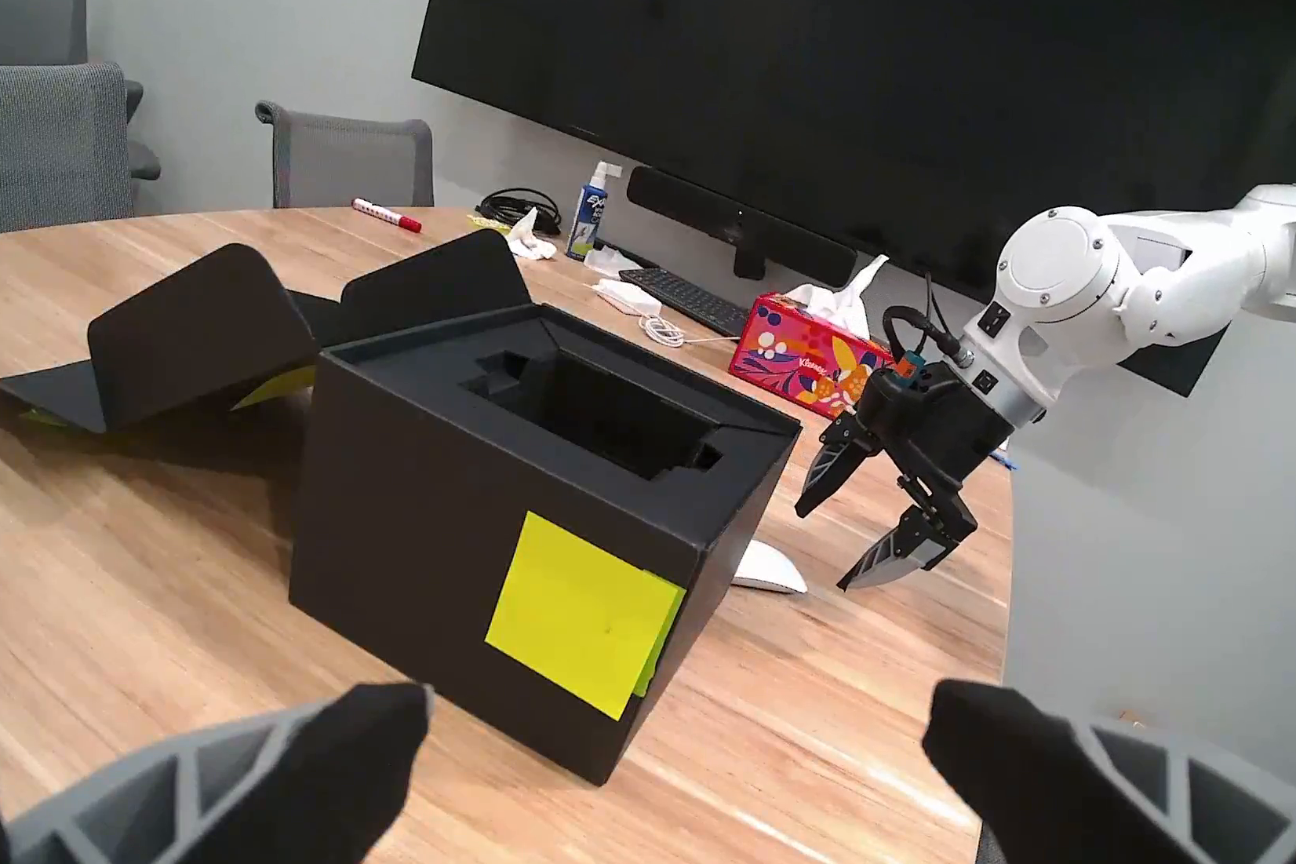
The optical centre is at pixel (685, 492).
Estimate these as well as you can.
Express the location of the yellow sticky note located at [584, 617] relative to the camera as a 3D vector in cm, with the axes being x right, y down, z forward. (-4.6, 5.8, 34.8)
Measured from the camera, what are the coordinates of the mouse along x right, y down, z forward? Please use cm. (7.6, 7.1, 61.2)
